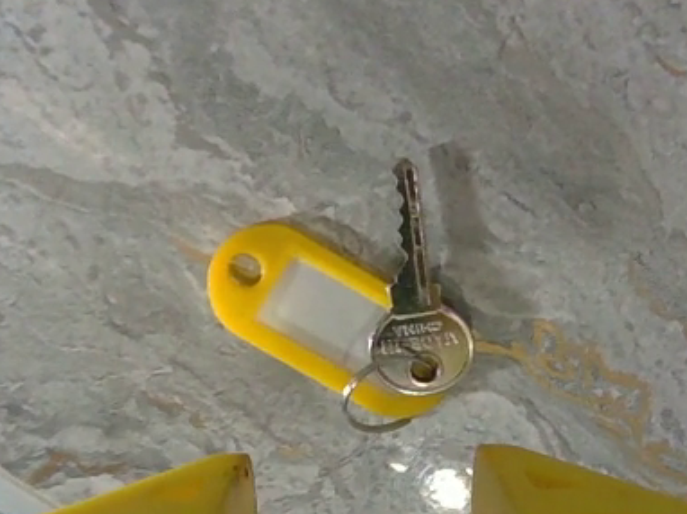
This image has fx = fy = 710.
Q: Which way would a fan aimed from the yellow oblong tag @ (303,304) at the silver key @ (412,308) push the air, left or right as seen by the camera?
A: right
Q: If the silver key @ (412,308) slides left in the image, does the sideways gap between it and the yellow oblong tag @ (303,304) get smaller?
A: yes
